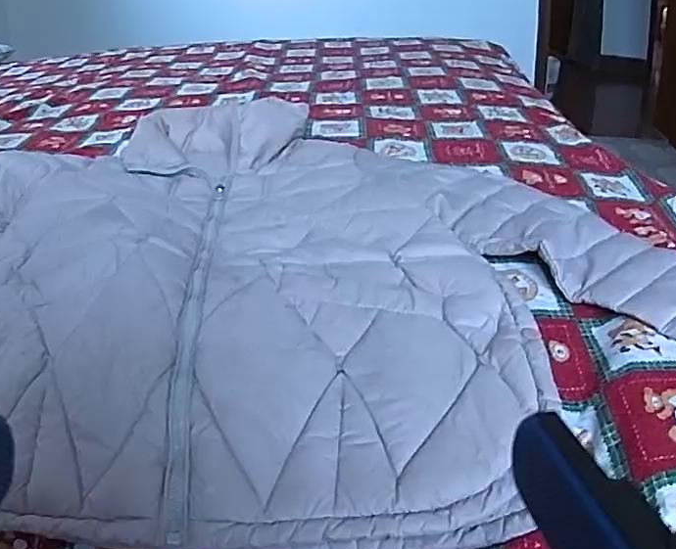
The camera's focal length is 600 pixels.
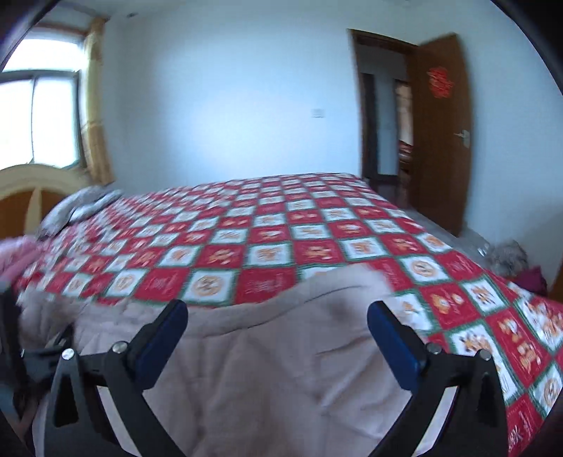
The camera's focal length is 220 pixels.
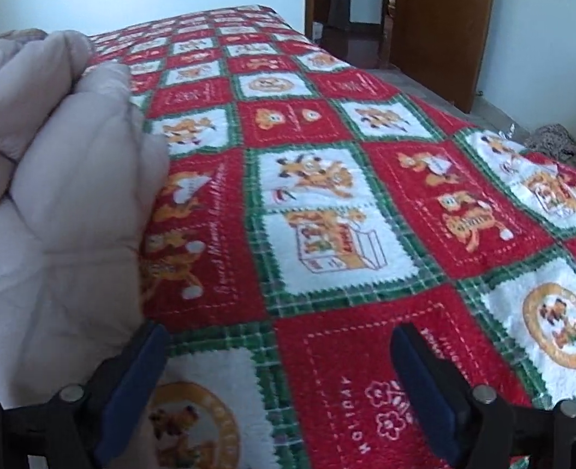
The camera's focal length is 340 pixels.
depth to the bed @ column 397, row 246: 19 cm
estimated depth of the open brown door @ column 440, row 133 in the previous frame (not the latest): 149 cm
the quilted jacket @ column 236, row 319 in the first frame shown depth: 43 cm
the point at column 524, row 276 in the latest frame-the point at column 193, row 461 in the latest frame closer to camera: the point at column 193, row 461 in the latest frame
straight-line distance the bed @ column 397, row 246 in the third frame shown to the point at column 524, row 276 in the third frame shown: 8 cm
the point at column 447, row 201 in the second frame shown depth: 163 cm
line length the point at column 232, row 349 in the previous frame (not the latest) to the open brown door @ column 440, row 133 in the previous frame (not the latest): 244 cm
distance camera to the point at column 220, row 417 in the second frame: 14 cm
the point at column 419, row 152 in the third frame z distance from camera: 27 cm
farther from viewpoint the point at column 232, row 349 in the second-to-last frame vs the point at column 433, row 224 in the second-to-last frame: the point at column 433, row 224 in the second-to-last frame
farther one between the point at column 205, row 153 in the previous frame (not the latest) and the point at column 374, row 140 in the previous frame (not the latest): the point at column 374, row 140 in the previous frame (not the latest)
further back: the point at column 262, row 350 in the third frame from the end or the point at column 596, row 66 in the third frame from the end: the point at column 596, row 66 in the third frame from the end
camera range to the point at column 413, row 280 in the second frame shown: 31 cm
